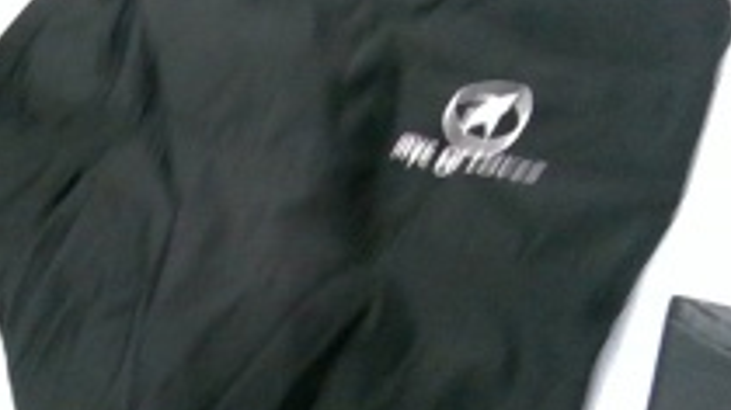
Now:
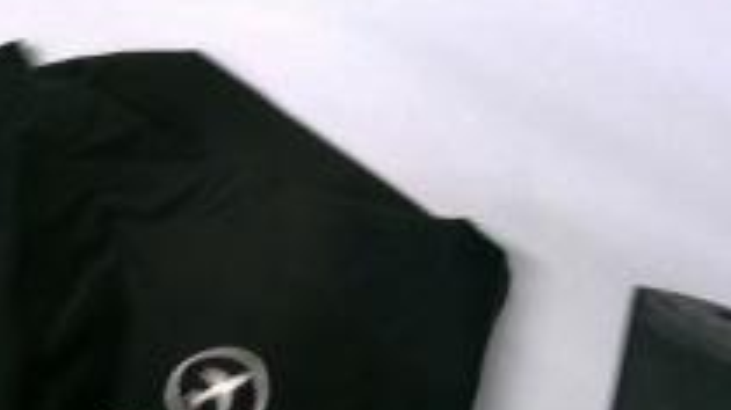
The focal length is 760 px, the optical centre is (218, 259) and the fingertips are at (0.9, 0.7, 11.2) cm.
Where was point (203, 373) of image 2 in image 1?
[475, 96]
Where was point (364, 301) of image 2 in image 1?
[607, 42]
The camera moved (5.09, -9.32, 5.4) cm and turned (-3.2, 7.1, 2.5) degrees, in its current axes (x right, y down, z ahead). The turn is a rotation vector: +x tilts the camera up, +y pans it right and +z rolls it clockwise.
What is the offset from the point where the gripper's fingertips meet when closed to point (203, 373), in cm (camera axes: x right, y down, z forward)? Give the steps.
Same point in image 1: (475, 96)
Lens distortion: small
Without the rotation = (475, 96) rotated by (3.2, -7.1, -2.5) degrees = (369, 48)
Disparity in y = 48 − 373 = -325 px
Pixels from centre = 48 − 259 = -211 px
Depth = (focal length × move down − pixels from centre × move ahead) / disparity = (760 × (-9.32) − (-211) × 5.4) / (-325) = (-7083.2 − (-1139.4)) / (-325) = -5943.8 / (-325) = 18.3 cm
Right of the camera = (x − centre x) × depth / focal length = (203 − 218) × 18.3 / 760 = -0.4 cm
Down from the camera = (y − centre y) × depth / focal length = (373 − 259) × 18.3 / 760 = 2.7 cm
Offset = (right, down, depth) − fingertips = (-0.4, 2.7, 18.3) − (0.9, 0.7, 11.2) = (-1.3, 2.0, 7.1) cm
Between the fingers? no
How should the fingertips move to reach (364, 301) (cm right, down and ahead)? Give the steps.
Same point in image 1: (607, 42)
Lens distortion: small
Without the rotation = (607, 42) rotated by (3.2, -7.1, -2.5) degrees = (490, -6)
Disparity in y = -6 − 301 = -307 px
Pixels from centre = -6 − 259 = -265 px
Depth = (focal length × move down − pixels from centre × move ahead) / disparity = (760 × (-9.32) − (-265) × 5.4) / (-307) = (-7083.2 − (-1431)) / (-307) = -5652.2 / (-307) = 18.4 cm
Right of the camera = (x − centre x) × depth / focal length = (364 − 218) × 18.4 / 760 = 3.5 cm
Down from the camera = (y − centre y) × depth / focal length = (301 − 259) × 18.4 / 760 = 1.0 cm
Offset = (right, down, depth) − fingertips = (3.5, 1.0, 18.4) − (0.9, 0.7, 11.2) = (2.6, 0.3, 7.2) cm
Between the fingers? no
